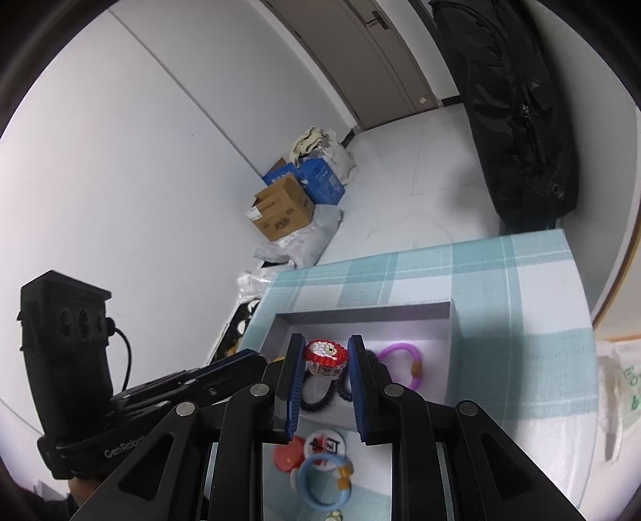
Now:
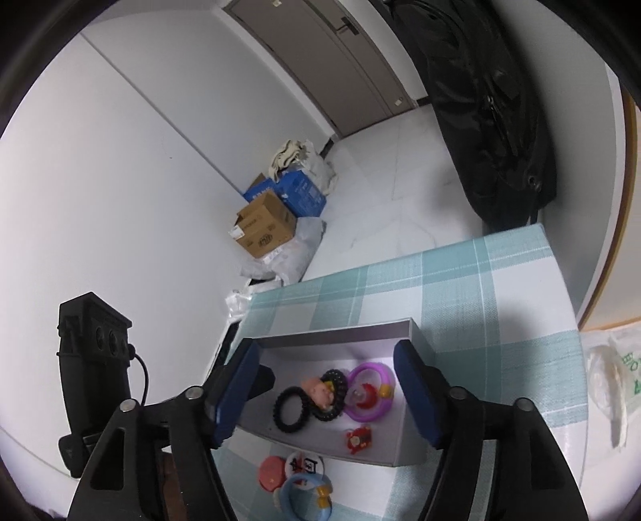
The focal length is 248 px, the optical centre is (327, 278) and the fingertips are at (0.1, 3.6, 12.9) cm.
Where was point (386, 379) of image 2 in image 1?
[418, 359]
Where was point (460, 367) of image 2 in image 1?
[485, 353]
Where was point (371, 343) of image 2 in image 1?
[405, 323]
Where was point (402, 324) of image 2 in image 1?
[442, 304]
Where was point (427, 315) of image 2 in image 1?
[456, 302]
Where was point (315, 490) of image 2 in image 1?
[336, 471]
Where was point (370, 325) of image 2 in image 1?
[406, 305]
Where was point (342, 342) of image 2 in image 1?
[374, 321]
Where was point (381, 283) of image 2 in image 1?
[411, 269]
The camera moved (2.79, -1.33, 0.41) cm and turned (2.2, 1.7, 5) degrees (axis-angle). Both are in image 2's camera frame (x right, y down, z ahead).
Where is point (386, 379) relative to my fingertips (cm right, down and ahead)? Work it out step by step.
Same point in image 1: (418, 359)
Lens distortion: too large to triangulate
Estimated depth ≈ 18.5 cm
Right of the camera ≈ 4.8 cm
Down from the camera ≈ 8.3 cm
Offset = (right, down, depth) − fingertips = (4.8, 8.3, 18.5) − (0.1, 3.6, 12.9) = (4.7, 4.7, 5.6) cm
Between the fingers? no
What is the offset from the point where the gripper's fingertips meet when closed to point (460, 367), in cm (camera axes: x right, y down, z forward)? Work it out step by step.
Same point in image 1: (485, 353)
Lens distortion: too large to triangulate
Estimated depth ≈ 16.7 cm
Right of the camera ≈ 10.6 cm
Down from the camera ≈ 7.1 cm
Offset = (right, down, depth) − fingertips = (10.6, 7.1, 16.7) − (0.1, 3.6, 12.9) = (10.5, 3.5, 3.8) cm
Between the fingers? no
